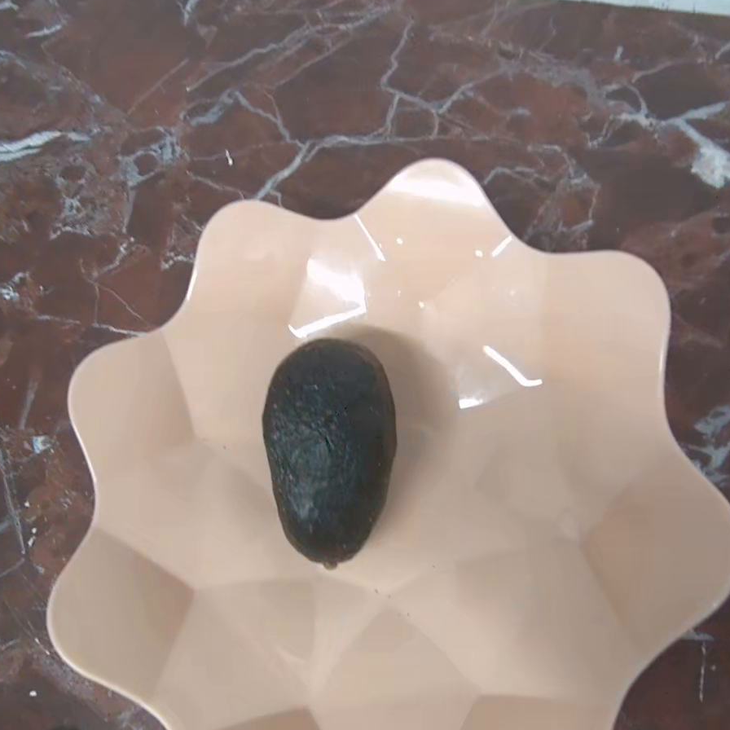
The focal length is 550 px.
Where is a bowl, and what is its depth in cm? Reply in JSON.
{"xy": [560, 710], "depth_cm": 18.6}
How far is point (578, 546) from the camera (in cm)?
21.9
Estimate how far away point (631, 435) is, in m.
0.211
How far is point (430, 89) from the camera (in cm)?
34.2
